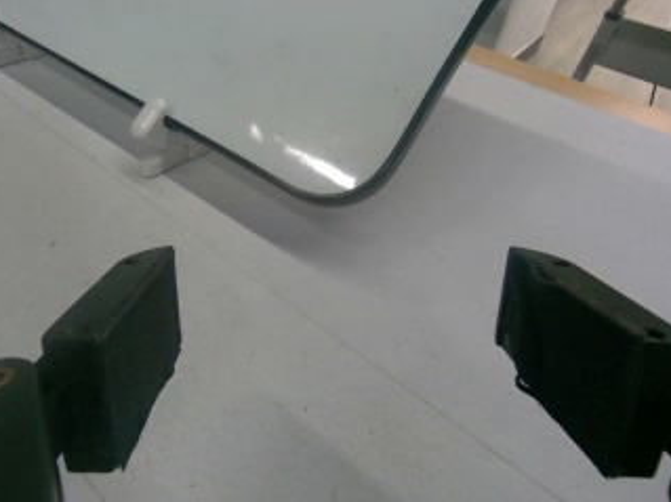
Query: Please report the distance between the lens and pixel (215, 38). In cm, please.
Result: Approximately 21.9 centimetres.
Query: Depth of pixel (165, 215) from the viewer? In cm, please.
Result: Approximately 21.5 centimetres.
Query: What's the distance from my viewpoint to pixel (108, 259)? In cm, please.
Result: Approximately 19.1 centimetres.
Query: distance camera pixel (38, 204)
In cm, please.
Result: Approximately 20.8 centimetres.
